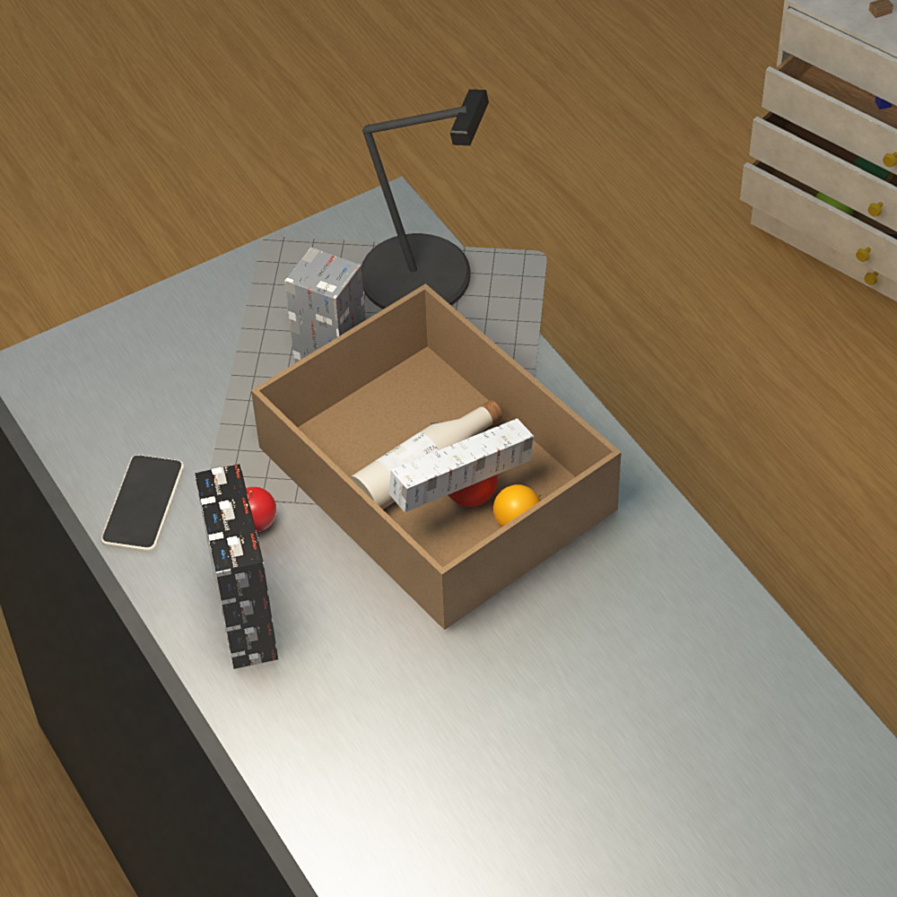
The spot at (632,425) to the phone at (143,503), how far? A rough figure will do. Answer: 1.5 meters
The box at (323,300) — depth? A rough figure will do. Answer: 2.9 meters
Answer this for the image: the spot at (613,449) closer to the camera than the spot at (632,425)? True or false? Answer: true
Which of the spot at (759,314) or the phone at (143,503) is the shorter distance from the camera? Answer: the phone at (143,503)
Given 6.4 meters, is the spot at (489,405) nearer the camera than that? True or false? Answer: true
Which is more close to camera, the spot at (863,200) or the spot at (317,390)? Answer: the spot at (317,390)
Estimate the camera's range to the spot at (442,448). A rough figure will do. Answer: 2.8 meters
